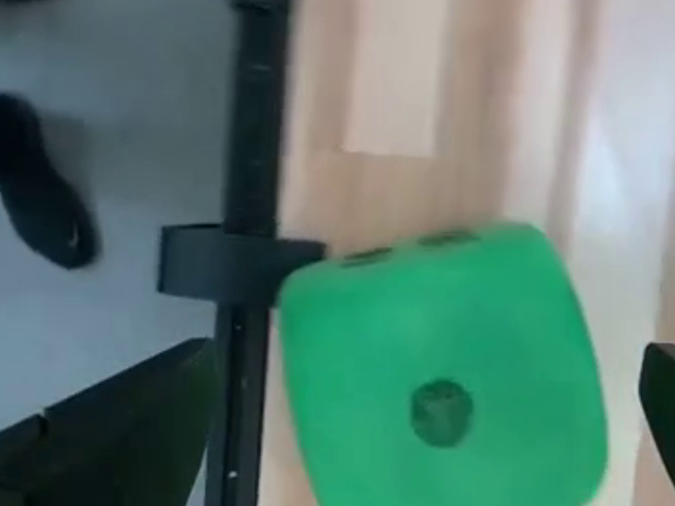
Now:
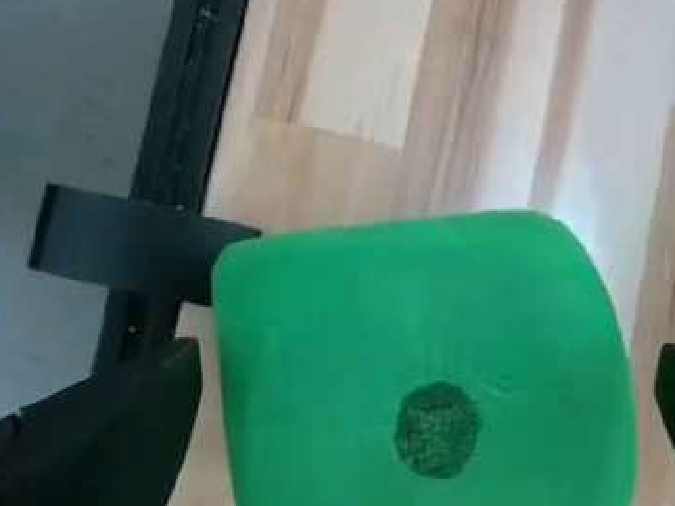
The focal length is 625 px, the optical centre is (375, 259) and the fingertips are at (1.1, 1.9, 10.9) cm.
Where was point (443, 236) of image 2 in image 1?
[435, 269]
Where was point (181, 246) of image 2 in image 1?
[263, 265]
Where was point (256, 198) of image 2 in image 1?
[318, 216]
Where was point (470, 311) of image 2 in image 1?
[458, 324]
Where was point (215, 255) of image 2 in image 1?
[283, 278]
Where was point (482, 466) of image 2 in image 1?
[477, 439]
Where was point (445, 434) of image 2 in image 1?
[449, 416]
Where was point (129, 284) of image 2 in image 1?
[230, 298]
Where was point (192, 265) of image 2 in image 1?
[273, 279]
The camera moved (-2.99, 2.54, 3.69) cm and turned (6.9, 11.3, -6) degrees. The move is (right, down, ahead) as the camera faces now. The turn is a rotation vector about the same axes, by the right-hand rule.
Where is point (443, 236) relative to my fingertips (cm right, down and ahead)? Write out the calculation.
Same point in image 1: (435, 269)
Lens distortion: small
Without the rotation = (435, 269) rotated by (-6.9, -11.3, 6) degrees = (306, 345)
Disparity in x = 306 − 443 = -137 px
Pixels from centre = 306 − 375 = -69 px
Depth = (focal length × move right − pixels from centre × move ahead) / disparity = (625 × (-2.99) − (-69) × 3.69) / (-137) = (-1868.75 − (-254.61)) / (-137) = -1614.14 / (-137) = 11.8 cm
Right of the camera = (x − centre x) × depth / focal length = (443 − 375) × 11.8 / 625 = 1.3 cm
Down from the camera = (y − centre y) × depth / focal length = (236 − 259) × 11.8 / 625 = -0.4 cm
From the fingertips = (right, down, depth) − fingertips = (1.3, -0.4, 11.8) − (1.1, 1.9, 10.9) = (0.2, -2.3, 0.9) cm
Between the fingers? no
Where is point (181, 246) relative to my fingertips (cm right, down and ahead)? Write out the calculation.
Same point in image 1: (263, 265)
Lens distortion: small
Without the rotation = (263, 265) rotated by (-6.9, -11.3, 6) degrees = (124, 324)
Disparity in y = 324 − 246 = 78 px
Pixels from centre = 324 − 259 = 65 px
Depth = (focal length × move down − pixels from centre × move ahead) / disparity = (625 × 2.54 − 65 × 3.69) / 78 = (1587.5 − 239.85) / 78 = 1347.65 / 78 = 17.3 cm
Right of the camera = (x − centre x) × depth / focal length = (181 − 375) × 17.3 / 625 = -5.4 cm
Down from the camera = (y − centre y) × depth / focal length = (246 − 259) × 17.3 / 625 = -0.4 cm
From the fingertips = (right, down, depth) − fingertips = (-5.4, -0.4, 17.3) − (1.1, 1.9, 10.9) = (-6.5, -2.3, 6.4) cm
Between the fingers? no
